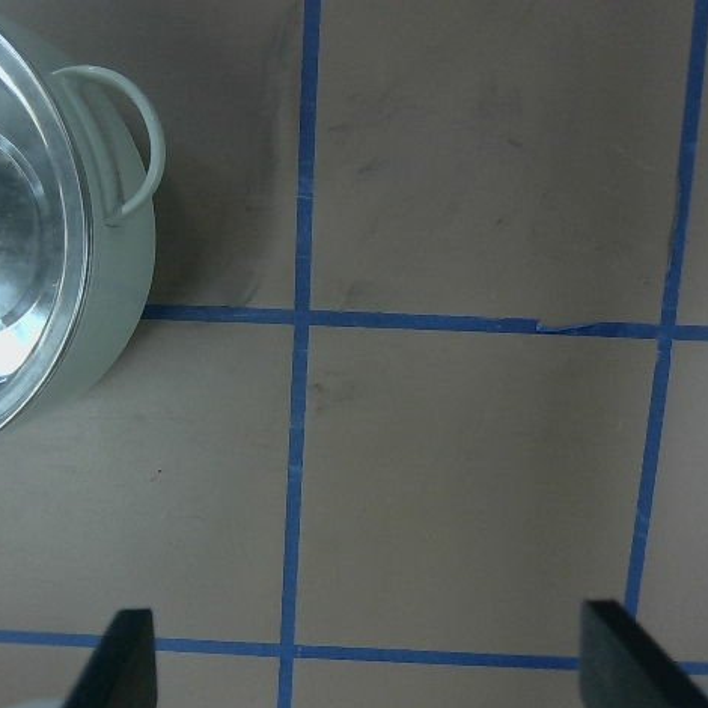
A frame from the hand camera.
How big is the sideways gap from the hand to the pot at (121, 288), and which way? Estimate: 0.113 m to the left.
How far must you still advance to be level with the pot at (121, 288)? Something like 0.219 m.
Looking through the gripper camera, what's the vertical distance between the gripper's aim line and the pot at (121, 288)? Go 0.078 m up.
